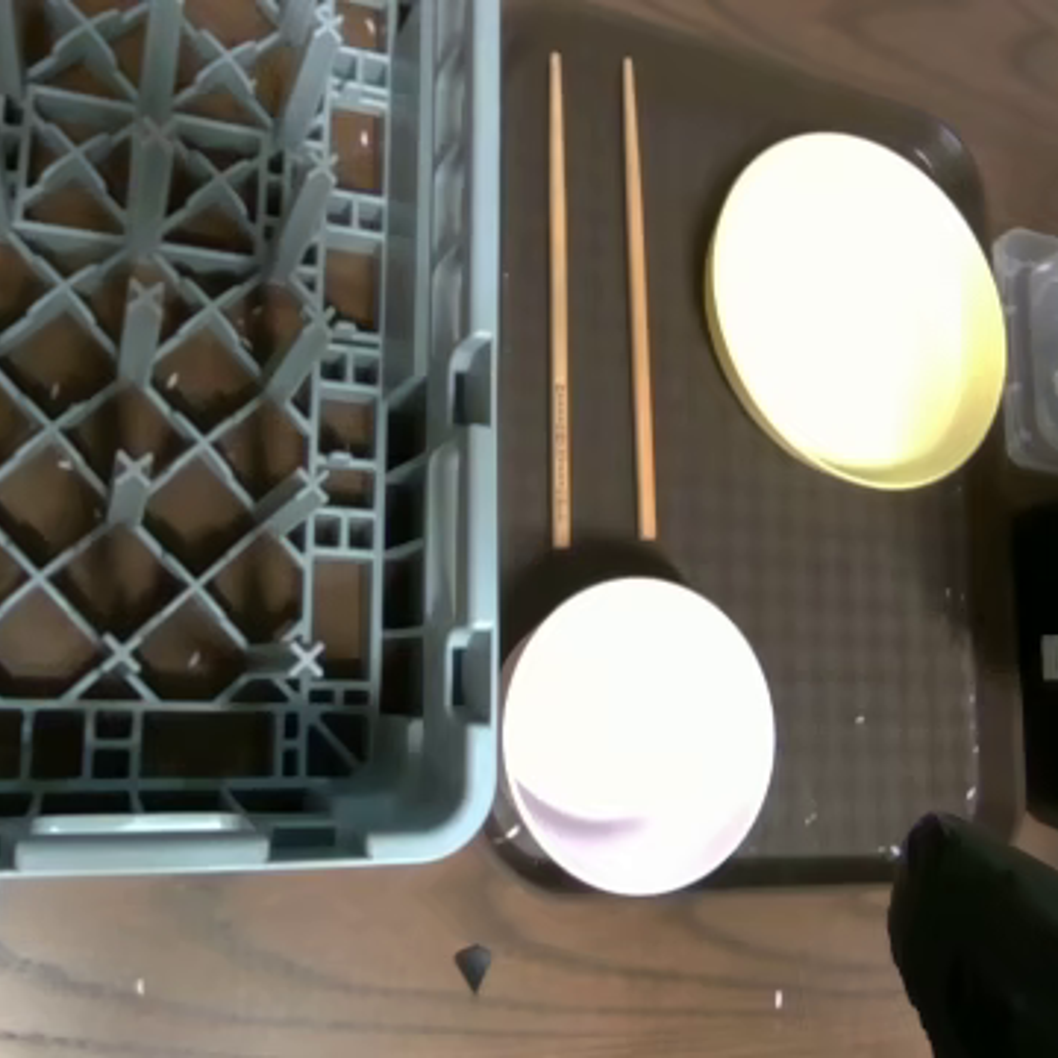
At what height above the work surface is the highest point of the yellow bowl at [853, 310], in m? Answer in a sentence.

Its top is 0.019 m up.

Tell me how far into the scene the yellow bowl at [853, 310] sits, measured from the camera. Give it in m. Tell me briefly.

Estimated at 0.493 m.

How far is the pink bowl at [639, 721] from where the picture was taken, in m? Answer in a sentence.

I'd say 0.409 m.

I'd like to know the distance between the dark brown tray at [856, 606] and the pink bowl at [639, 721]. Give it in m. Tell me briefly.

Around 0.142 m.

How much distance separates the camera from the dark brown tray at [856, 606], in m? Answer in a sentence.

The camera is 0.469 m from the dark brown tray at [856, 606].

